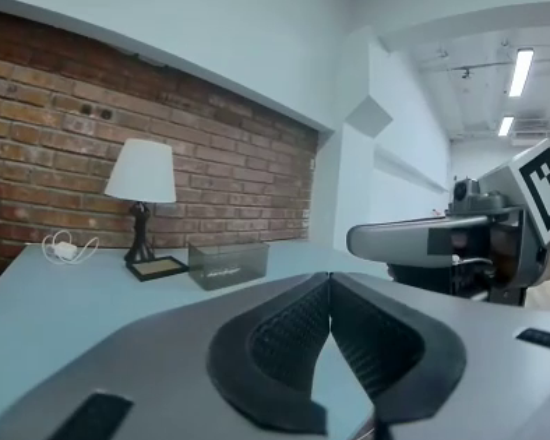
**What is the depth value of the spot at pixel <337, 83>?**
The depth is 108.2 centimetres.

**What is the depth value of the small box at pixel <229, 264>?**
The depth is 59.6 centimetres.

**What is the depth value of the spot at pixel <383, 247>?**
The depth is 13.7 centimetres.

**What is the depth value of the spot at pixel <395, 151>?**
The depth is 175.9 centimetres.

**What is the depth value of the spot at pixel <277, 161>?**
The depth is 108.6 centimetres.

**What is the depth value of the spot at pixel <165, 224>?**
The depth is 81.2 centimetres.

